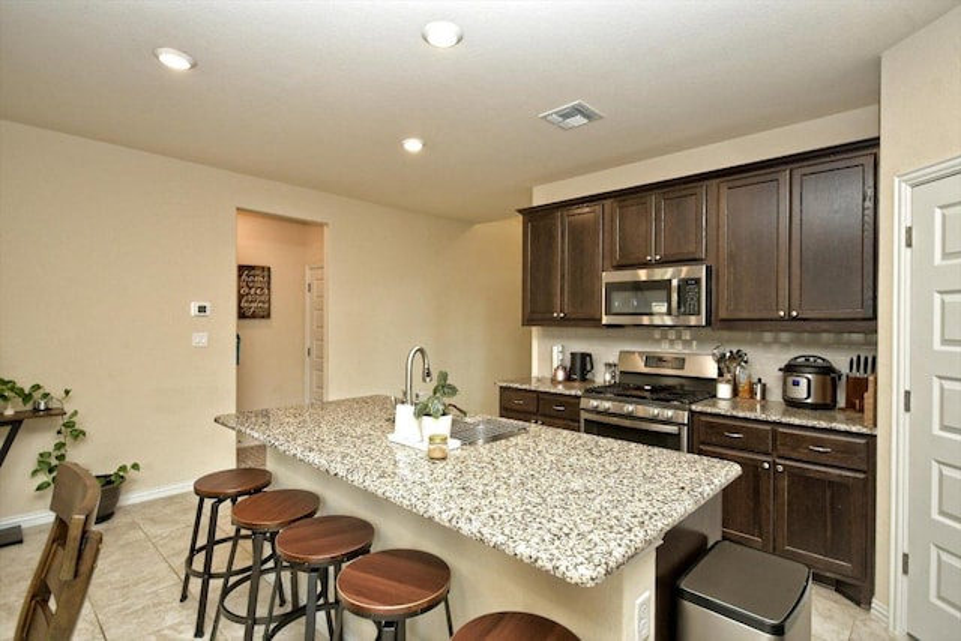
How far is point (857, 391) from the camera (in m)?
2.782
